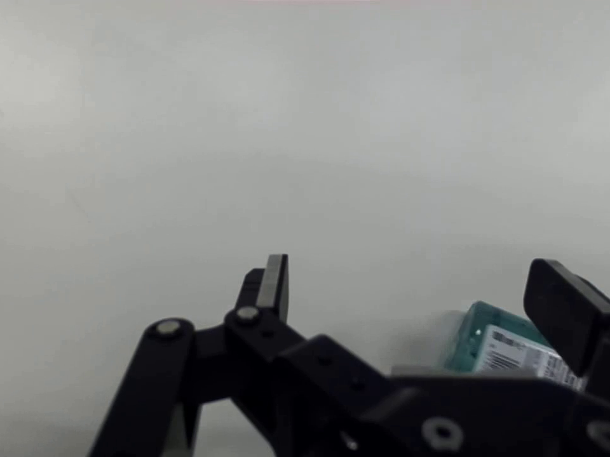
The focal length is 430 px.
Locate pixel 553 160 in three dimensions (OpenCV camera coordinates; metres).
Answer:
(0.124, -0.034, 0.214)

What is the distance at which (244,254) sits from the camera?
222mm

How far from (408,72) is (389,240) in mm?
88

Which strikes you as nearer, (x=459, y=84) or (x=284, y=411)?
(x=284, y=411)

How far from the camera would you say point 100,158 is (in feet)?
0.766

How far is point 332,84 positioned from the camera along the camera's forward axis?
22.7cm

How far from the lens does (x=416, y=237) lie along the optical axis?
0.708 feet

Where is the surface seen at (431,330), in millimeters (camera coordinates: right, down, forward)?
(62, 50, 211)

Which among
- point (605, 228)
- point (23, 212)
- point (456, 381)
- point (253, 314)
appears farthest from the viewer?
point (23, 212)

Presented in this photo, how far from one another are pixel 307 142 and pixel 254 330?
5.32 inches

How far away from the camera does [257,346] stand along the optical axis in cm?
10.4

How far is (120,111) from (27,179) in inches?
2.44

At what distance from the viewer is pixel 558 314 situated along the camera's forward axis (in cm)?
14.1

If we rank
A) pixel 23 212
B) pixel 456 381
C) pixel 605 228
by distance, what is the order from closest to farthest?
pixel 456 381 → pixel 605 228 → pixel 23 212

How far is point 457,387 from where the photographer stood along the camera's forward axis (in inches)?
3.49

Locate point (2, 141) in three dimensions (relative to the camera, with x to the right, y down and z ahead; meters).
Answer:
(-0.164, -0.047, 0.239)

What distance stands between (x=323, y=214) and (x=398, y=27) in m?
0.107

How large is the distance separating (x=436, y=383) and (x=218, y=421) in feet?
0.517

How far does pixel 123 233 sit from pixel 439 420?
198 mm

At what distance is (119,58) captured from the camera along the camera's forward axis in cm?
23.8

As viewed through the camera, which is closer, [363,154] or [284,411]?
[284,411]

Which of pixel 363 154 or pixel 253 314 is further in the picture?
pixel 363 154

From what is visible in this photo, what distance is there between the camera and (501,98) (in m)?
0.219
